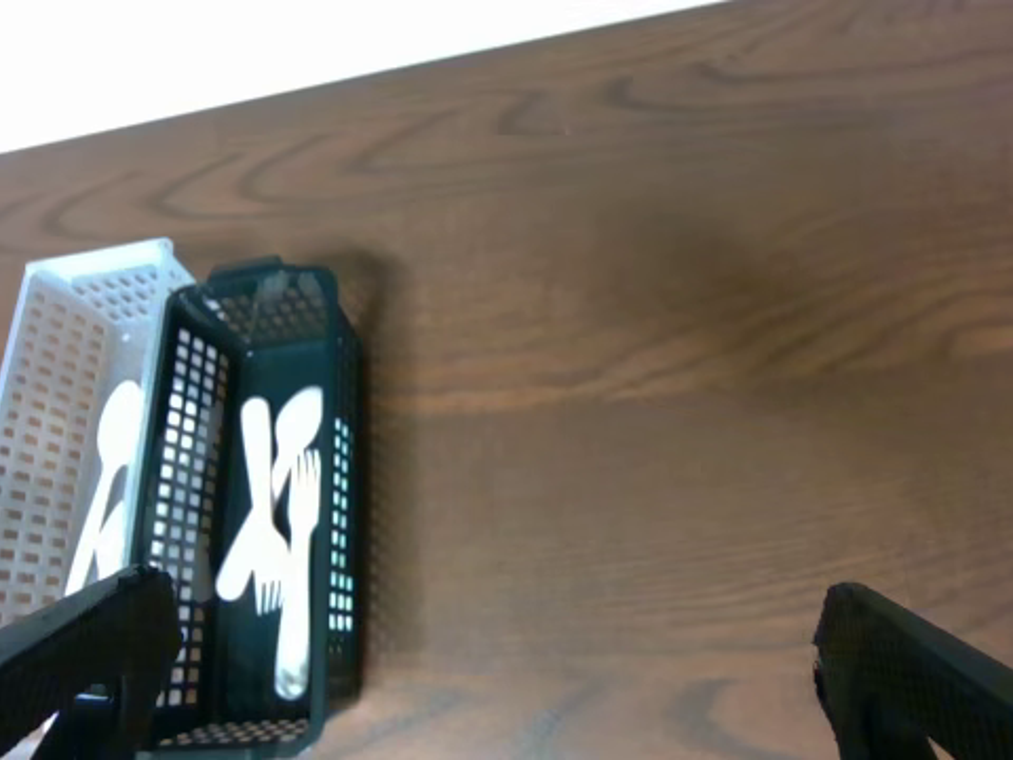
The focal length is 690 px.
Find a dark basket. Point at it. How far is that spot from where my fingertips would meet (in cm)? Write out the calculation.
Where the fingertips would meet: pixel (490, 628), depth ≈ 9.5 cm
Dark basket: pixel (256, 338), depth ≈ 52.3 cm
Ahead = object depth - fingertip depth = 52.3 - 9.5 = 42.8 cm
Right of the fingertips ≈ -18.0 cm
Down from the fingertips ≈ -6.4 cm
Total distance = sqrt(ahead^2 + right^2 + down^2) = sqrt(42.8^2 + (-18.0)^2 + (-6.4)^2) = 46.9 cm
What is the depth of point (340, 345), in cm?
46.1
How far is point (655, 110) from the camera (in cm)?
55.5
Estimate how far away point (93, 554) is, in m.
0.50
